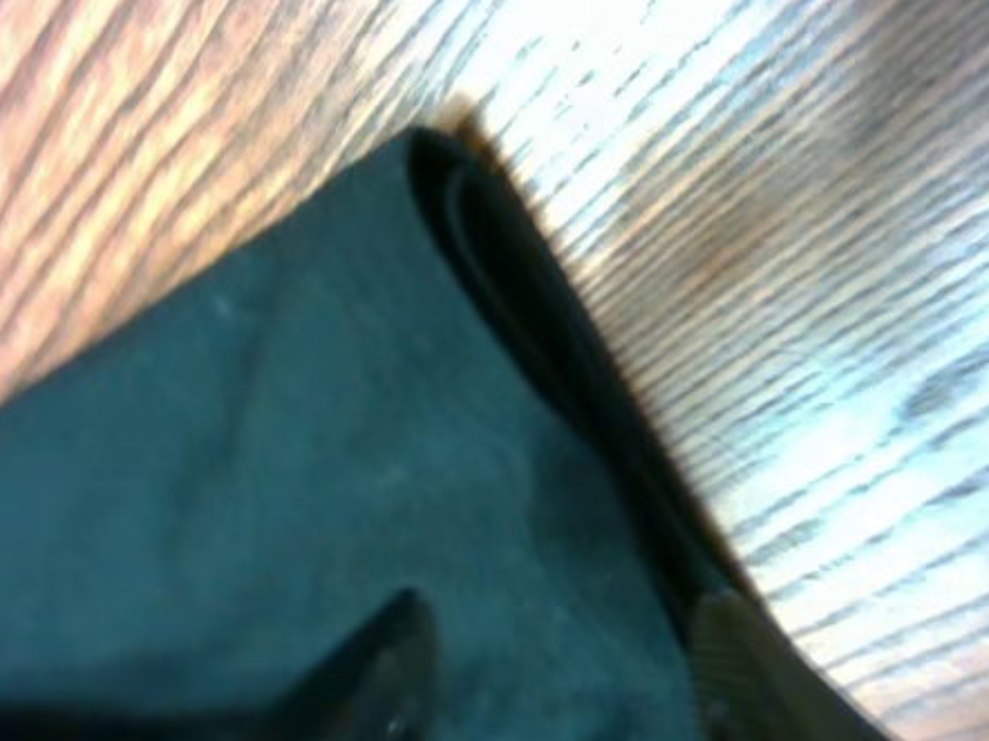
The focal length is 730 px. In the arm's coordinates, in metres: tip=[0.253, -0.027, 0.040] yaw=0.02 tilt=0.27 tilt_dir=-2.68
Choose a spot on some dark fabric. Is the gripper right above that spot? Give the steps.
Dark fabric: pixel (303, 453)
Where the gripper would land: (624, 424)
Error right in the image ≈ -0.068 m
Error up in the image ≈ -0.020 m
Image right, in the arm's axes = (cos(yaw), sin(yaw)) = (cos(0.02), sin(0.02)) = (1.000, 0.020)
Image up, in the arm's axes = (-sin(yaw), cos(yaw)) = (-0.020, 1.000)
Move = error right * image right + error up * image up = -0.068 * (1.000, 0.020) + (-0.020) * (-0.020, 1.000) = (-0.068, -0.021) m
New position = tip + move = (0.253, -0.027) + (-0.068, -0.021) = (0.185, -0.048) m
Distance to move = sqrt((-0.068)^2 + (-0.021)^2) = 0.071 m
Lined up (within 0.02 m)? 0.071 >= 0.02, so no
